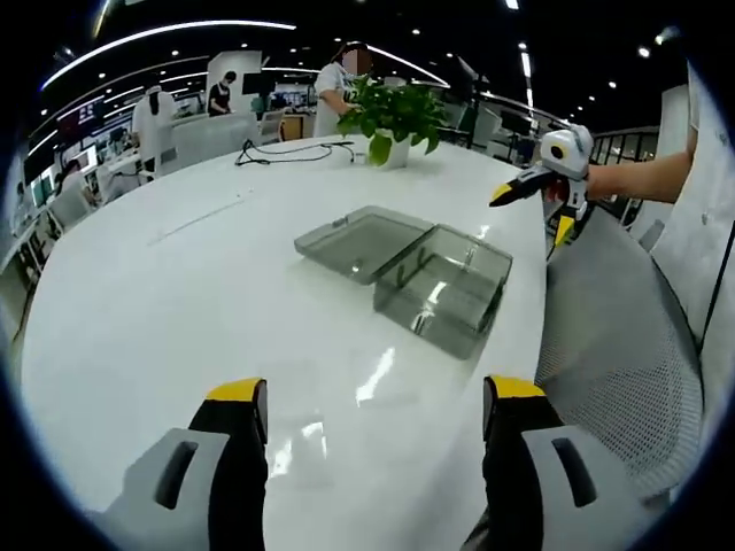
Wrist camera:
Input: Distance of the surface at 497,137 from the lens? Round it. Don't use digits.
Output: four hundred fourteen centimetres
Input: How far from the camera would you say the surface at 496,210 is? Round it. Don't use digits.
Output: fifty-six centimetres
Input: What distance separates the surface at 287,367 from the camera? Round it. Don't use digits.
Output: nineteen centimetres
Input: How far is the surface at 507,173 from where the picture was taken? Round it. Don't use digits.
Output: one hundred nine centimetres
